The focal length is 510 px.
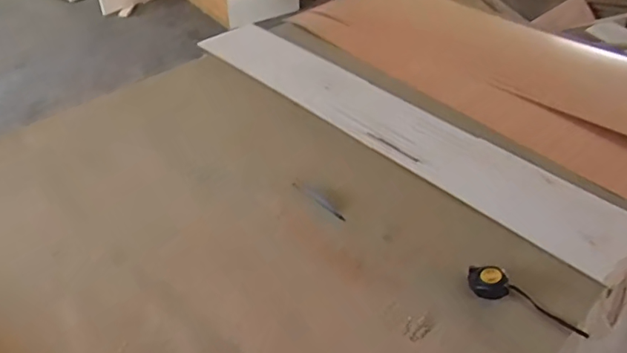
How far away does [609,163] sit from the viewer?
1.248 metres

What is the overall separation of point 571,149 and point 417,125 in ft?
1.426

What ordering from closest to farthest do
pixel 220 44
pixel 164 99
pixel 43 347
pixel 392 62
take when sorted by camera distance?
1. pixel 43 347
2. pixel 164 99
3. pixel 220 44
4. pixel 392 62

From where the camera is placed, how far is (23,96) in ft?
8.144

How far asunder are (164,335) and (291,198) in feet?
1.173

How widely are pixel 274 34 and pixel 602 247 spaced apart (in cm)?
110.3

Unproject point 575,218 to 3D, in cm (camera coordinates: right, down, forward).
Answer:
(51.8, 8.2, 99.6)

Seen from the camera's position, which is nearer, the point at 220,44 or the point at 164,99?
the point at 164,99

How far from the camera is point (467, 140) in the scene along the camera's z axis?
118.1 centimetres

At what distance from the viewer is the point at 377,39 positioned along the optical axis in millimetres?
1752

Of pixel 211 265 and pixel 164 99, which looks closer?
pixel 211 265

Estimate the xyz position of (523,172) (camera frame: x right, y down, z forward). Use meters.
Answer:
(0.453, -0.009, 1.089)

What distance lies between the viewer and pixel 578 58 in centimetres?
144.8

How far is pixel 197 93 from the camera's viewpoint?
4.511ft

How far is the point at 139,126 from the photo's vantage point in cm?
121.8

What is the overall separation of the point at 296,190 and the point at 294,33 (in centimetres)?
74.5

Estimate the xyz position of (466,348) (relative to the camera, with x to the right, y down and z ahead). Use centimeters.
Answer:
(23.9, 26.9, 78.1)

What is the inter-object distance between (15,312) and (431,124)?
3.075 ft

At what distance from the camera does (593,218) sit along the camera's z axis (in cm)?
98.8

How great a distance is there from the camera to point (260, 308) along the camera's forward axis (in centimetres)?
83.3

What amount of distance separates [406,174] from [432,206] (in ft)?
0.346

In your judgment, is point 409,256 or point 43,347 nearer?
point 43,347

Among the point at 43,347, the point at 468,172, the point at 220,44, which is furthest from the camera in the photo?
the point at 220,44
